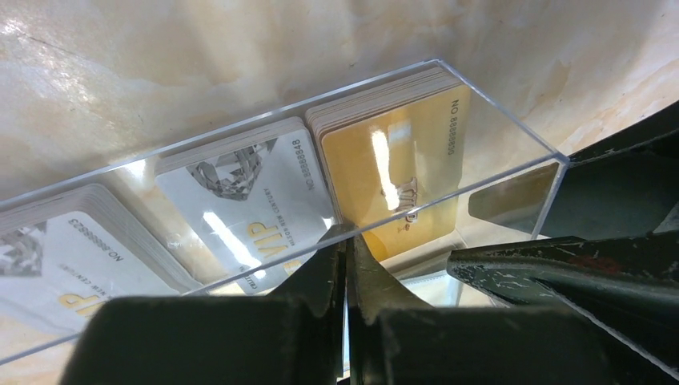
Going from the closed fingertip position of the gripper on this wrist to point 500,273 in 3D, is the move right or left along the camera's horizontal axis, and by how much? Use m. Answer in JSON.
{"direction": "right", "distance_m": 0.053}

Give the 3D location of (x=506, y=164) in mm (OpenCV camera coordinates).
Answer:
(87, -15, 187)

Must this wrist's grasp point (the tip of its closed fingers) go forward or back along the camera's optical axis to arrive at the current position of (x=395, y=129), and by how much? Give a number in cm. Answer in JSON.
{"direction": "back", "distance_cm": 3.2}

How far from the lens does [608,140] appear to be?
11.4 centimetres

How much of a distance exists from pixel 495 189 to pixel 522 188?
0.01 metres

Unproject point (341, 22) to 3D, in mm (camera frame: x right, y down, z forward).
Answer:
(-1, -54, 109)

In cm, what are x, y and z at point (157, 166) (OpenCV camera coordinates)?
(-6.2, -0.9, 11.3)

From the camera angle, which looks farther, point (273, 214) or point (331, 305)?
point (273, 214)

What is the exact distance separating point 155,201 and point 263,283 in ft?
0.20

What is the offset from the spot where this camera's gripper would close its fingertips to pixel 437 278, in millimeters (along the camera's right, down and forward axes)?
(61, 37, 78)

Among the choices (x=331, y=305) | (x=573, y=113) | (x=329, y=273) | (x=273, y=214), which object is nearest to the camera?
(x=331, y=305)

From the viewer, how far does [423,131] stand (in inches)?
4.78

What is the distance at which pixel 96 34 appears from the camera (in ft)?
0.30

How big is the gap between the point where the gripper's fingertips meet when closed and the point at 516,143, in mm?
103

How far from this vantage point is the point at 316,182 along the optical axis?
0.428 feet

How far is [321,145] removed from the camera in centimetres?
11.3

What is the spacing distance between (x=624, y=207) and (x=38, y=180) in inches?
7.79

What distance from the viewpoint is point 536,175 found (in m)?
0.13

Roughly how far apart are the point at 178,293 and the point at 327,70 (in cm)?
11.0

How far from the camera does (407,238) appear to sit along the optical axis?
16.3 centimetres

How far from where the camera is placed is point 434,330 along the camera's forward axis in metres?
0.03

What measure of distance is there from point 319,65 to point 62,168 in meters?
0.09

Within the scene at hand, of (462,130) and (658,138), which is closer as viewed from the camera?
(658,138)

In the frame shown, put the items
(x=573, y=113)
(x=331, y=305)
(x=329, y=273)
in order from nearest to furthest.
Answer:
(x=331, y=305)
(x=329, y=273)
(x=573, y=113)

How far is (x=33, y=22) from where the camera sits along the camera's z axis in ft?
0.28

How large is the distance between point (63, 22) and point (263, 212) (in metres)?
0.08

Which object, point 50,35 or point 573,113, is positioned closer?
point 50,35
